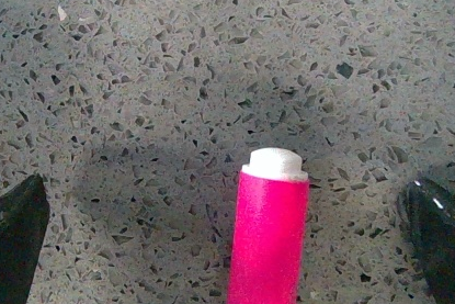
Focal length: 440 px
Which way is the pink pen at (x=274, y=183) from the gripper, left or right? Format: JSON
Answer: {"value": "right"}
